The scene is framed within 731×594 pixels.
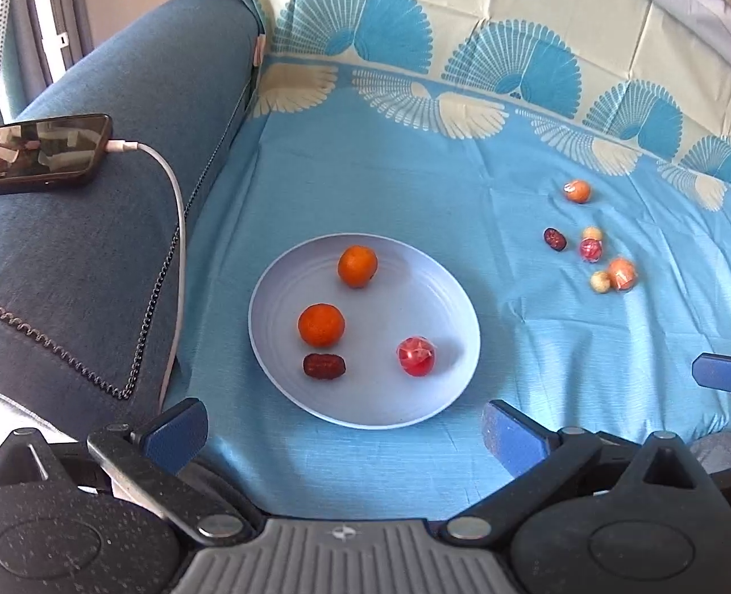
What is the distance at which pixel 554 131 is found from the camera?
680 mm

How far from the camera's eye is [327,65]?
2.078 feet

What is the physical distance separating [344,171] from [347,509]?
0.39 m

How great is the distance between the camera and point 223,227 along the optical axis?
0.41m

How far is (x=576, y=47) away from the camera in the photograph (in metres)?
0.61

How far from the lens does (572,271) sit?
1.574 feet

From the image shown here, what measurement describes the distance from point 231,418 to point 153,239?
0.15 m

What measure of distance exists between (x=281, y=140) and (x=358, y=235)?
0.705 ft

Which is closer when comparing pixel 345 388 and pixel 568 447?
pixel 568 447

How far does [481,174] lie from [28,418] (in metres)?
0.58

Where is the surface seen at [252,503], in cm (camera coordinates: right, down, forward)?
(-8.1, 15.0, 27.5)

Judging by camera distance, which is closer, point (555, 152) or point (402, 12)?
point (402, 12)

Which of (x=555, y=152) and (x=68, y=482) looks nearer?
(x=68, y=482)

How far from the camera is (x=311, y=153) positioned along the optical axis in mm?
526

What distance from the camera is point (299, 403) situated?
0.30 metres

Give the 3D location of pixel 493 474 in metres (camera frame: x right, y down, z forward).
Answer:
(0.107, 0.146, 0.317)

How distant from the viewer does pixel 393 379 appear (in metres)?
0.35
